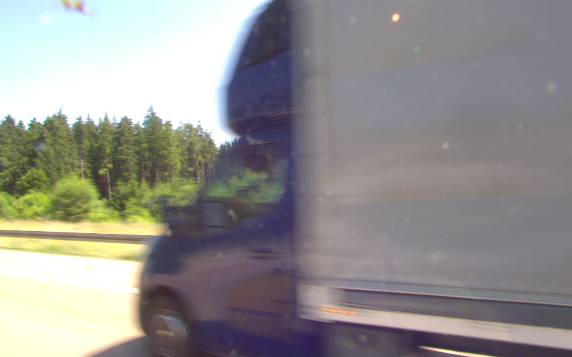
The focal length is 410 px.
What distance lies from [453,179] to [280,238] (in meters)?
1.37

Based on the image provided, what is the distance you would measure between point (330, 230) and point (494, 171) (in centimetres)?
120

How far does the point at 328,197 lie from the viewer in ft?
9.92

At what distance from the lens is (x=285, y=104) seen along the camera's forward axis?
3.23 m

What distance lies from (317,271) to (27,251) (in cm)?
1617

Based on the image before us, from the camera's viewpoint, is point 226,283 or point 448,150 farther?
point 226,283

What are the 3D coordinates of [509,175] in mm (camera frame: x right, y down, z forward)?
(1165, -17, 2098)

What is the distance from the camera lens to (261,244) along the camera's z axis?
3.03 meters

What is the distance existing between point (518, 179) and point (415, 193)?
0.63 metres

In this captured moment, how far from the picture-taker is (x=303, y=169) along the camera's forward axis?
3104 millimetres

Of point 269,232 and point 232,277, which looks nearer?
point 269,232

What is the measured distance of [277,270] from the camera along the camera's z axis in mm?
3111

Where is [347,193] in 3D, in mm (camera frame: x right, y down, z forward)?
(678, 162, 4455)

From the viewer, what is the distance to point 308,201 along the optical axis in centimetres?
314

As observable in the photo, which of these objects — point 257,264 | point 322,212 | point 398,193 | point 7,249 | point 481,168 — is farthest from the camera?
point 7,249

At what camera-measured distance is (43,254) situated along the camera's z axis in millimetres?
14136

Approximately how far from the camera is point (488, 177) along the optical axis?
2.15m

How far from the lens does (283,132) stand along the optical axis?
10.4 ft

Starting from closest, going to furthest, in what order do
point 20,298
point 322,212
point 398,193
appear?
point 398,193 → point 322,212 → point 20,298

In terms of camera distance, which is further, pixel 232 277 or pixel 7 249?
pixel 7 249

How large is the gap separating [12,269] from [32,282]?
8.63 ft

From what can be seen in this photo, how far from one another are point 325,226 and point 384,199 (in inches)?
19.4

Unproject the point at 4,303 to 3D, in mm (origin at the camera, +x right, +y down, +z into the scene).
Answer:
(-4576, 1967, 6590)
